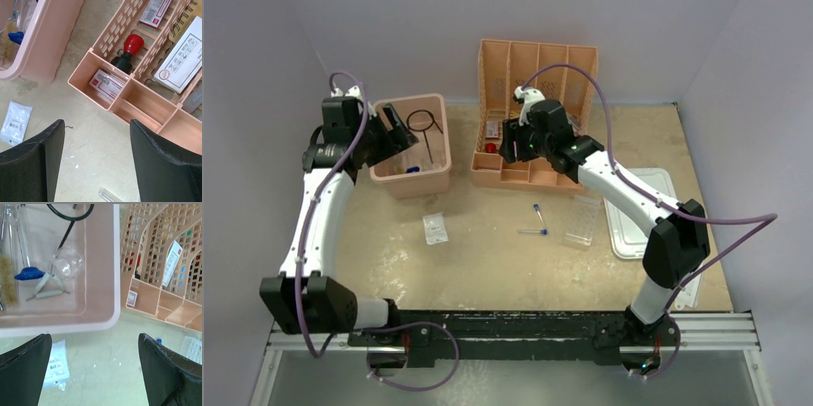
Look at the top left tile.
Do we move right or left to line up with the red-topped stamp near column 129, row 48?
Right.

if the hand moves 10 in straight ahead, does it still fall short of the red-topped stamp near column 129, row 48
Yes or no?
No.

